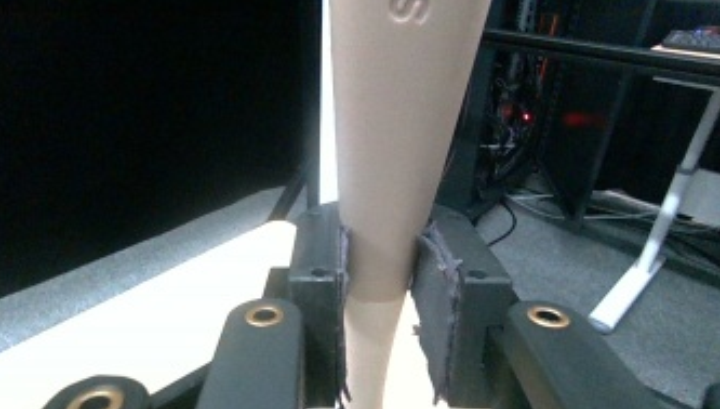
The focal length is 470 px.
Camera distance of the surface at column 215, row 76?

1393 millimetres.

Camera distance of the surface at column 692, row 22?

1466 millimetres.

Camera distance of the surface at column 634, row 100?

1992 millimetres.

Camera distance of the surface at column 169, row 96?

1314 millimetres.

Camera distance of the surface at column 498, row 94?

1950 millimetres.

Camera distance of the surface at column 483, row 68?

1655 millimetres.

